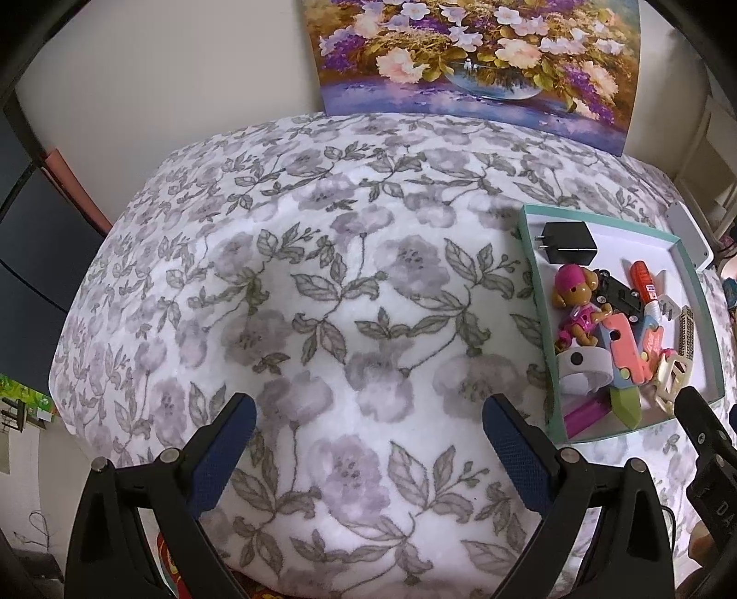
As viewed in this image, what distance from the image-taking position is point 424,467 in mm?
188

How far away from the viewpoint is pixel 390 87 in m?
0.373

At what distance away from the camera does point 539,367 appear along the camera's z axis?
20.5cm

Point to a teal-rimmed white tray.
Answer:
(693, 277)

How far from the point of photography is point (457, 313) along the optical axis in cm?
23.8

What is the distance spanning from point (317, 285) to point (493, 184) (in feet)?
0.812

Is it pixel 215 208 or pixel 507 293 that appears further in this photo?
pixel 215 208

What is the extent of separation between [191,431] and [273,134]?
515 mm

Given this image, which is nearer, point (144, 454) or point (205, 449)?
point (205, 449)

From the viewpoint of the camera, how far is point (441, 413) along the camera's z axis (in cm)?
20.5

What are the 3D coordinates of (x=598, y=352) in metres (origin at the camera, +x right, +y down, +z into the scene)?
(0.165, 0.025, 0.151)

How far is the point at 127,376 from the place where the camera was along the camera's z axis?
26.2 centimetres

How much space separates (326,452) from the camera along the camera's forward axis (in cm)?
20.4

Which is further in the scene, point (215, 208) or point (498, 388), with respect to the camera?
point (215, 208)

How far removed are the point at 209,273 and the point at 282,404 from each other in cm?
19.3

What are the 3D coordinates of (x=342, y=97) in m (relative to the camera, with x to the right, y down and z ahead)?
(-0.045, -0.404, 0.406)

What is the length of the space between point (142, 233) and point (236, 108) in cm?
35.4

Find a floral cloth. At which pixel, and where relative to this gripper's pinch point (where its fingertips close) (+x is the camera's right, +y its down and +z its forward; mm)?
(323, 300), offset (-41, -51, 133)

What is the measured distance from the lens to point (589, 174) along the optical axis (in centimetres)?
29.2
